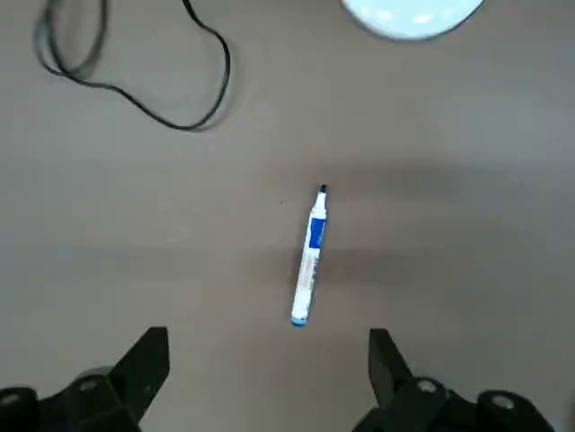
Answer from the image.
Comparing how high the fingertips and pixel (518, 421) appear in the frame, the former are higher.
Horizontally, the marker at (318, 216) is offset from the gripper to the right.
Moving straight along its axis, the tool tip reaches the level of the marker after 16.6 centimeters.
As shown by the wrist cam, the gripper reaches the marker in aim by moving up.
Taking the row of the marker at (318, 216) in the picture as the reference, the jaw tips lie below it.
